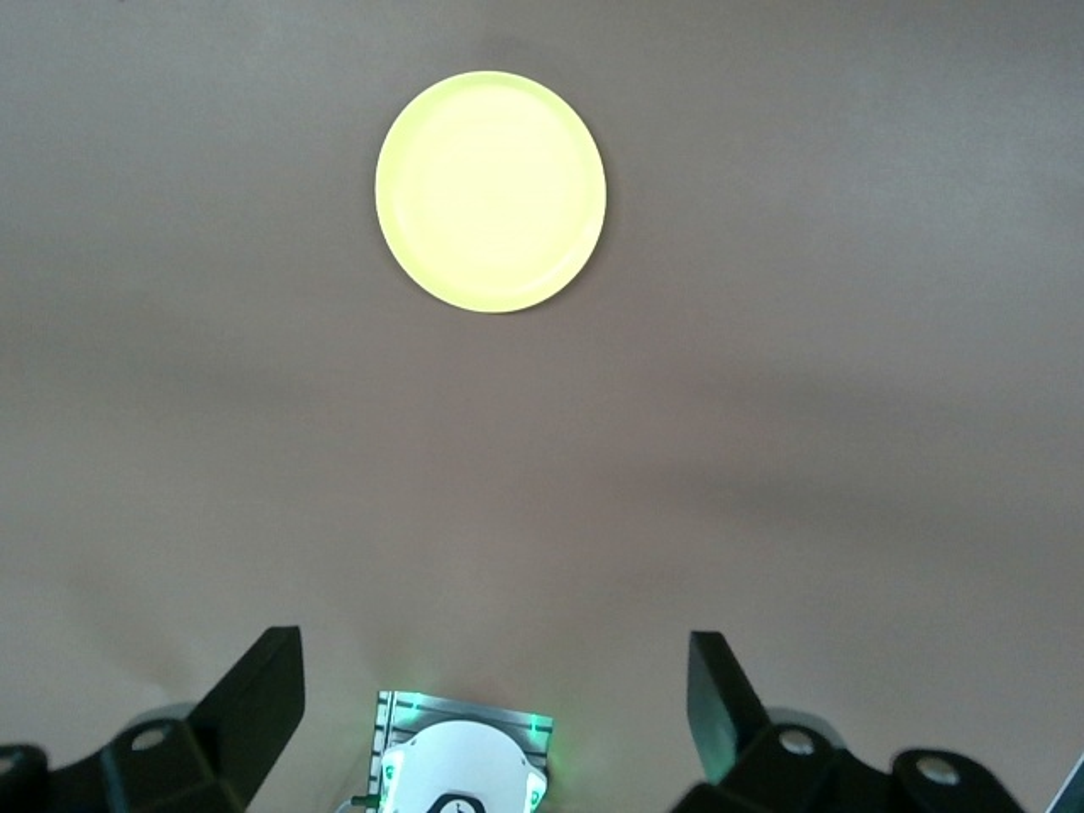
**Question:** To pick up the yellow plate at [490, 190], how wide is it across? A rough figure will do.
**Answer:** The estimated width of the yellow plate at [490, 190] is 0.19 m.

